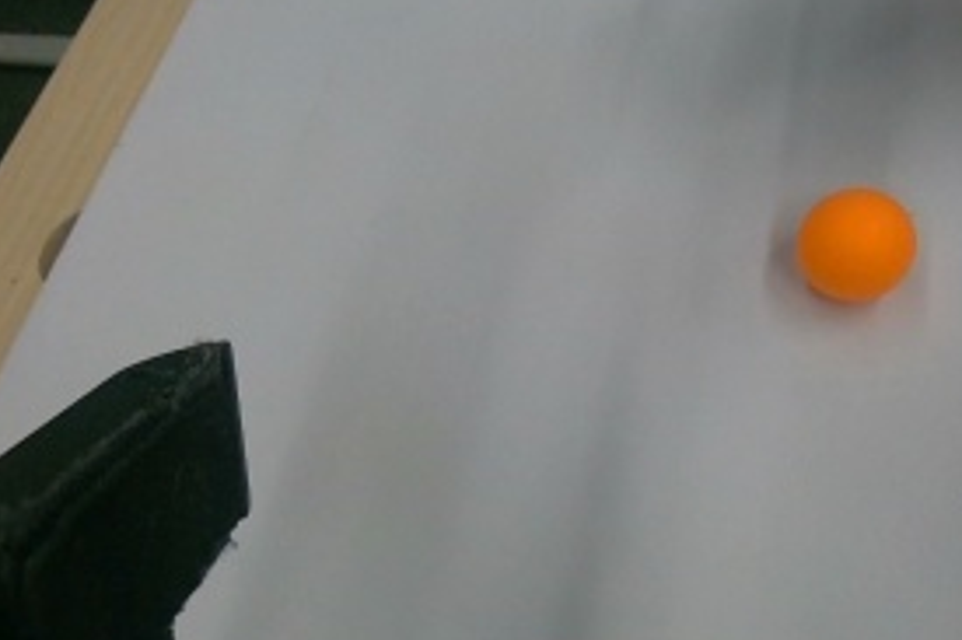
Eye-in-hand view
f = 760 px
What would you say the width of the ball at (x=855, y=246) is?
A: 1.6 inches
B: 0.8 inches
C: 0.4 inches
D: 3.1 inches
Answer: A: 1.6 inches
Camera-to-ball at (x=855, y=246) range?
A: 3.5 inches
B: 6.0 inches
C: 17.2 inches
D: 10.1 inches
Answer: D: 10.1 inches
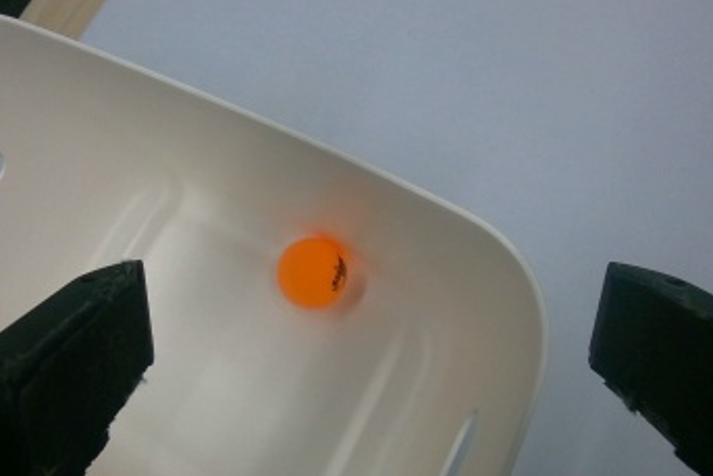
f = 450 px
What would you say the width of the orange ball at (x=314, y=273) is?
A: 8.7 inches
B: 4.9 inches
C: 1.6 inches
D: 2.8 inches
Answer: C: 1.6 inches
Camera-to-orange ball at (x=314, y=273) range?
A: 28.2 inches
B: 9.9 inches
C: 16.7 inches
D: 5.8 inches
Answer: B: 9.9 inches
